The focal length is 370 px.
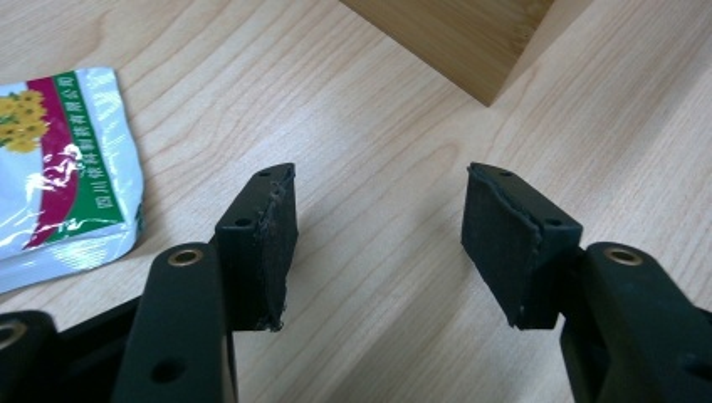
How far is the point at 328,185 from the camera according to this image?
115 mm

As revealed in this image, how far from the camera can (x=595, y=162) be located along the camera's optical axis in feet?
0.40

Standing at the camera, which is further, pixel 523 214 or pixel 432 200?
pixel 432 200

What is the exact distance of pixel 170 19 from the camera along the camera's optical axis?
0.14 metres

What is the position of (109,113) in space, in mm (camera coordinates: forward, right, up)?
(118, -80, 29)

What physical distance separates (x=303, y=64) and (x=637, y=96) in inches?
4.86

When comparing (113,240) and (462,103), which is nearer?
(113,240)

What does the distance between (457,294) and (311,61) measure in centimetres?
9.4

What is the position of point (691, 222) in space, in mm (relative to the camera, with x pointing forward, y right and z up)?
(116, 107, -7)

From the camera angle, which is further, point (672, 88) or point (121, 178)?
point (672, 88)

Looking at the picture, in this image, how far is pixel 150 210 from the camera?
4.34 inches

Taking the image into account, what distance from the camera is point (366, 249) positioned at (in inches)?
4.25

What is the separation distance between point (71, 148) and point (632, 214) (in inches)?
6.90

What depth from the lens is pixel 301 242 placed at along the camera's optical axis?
0.11 m

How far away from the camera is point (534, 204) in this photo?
7.4 centimetres

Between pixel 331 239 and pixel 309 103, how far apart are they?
0.161ft

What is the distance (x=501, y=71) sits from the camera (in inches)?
4.44
